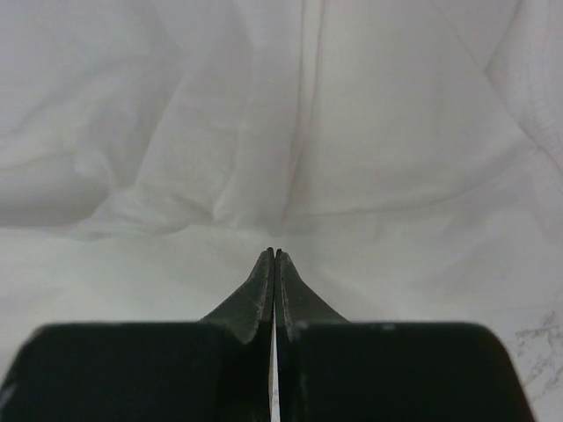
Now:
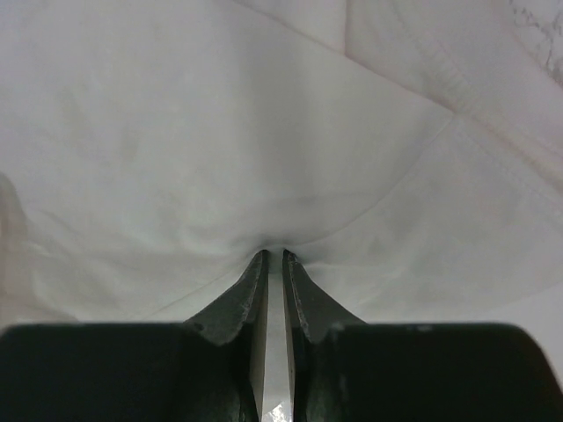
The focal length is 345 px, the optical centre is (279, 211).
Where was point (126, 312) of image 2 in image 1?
[199, 145]
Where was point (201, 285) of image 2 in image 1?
[280, 134]
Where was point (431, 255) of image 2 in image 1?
[487, 152]
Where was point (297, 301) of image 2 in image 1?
on the gripper
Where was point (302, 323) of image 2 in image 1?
on the gripper
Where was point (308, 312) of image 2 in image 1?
on the gripper
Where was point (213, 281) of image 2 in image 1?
[292, 133]
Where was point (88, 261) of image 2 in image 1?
[183, 82]
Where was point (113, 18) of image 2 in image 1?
out of view
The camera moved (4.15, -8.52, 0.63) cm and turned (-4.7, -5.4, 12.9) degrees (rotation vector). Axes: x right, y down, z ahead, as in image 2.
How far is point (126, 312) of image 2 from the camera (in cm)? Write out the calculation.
Match in image 1: (199, 145)
Lens distortion: small
Corrected for the turn = (199, 145) rotated by (4.7, 5.4, -12.9) degrees = (216, 133)
Disparity in y = 133 - 312 = -179 px
Pixels from centre = 133 - 211 = -78 px
Depth = (focal length × move down - pixels from centre × move ahead) / disparity = (345 × (-8.52) - (-78) × 0.63) / (-179) = (-2939.4 - (-49.14)) / (-179) = -2890.26 / (-179) = 16.1 cm
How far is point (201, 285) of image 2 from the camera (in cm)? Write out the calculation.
Match in image 1: (280, 134)
Lens distortion: small
Corrected for the turn = (280, 134) rotated by (4.7, 5.4, -12.9) degrees = (292, 102)
Disparity in y = 102 - 285 = -183 px
Pixels from centre = 102 - 211 = -109 px
Depth = (focal length × move down - pixels from centre × move ahead) / disparity = (345 × (-8.52) - (-109) × 0.63) / (-183) = (-2939.4 - (-68.67)) / (-183) = -2870.73 / (-183) = 15.7 cm
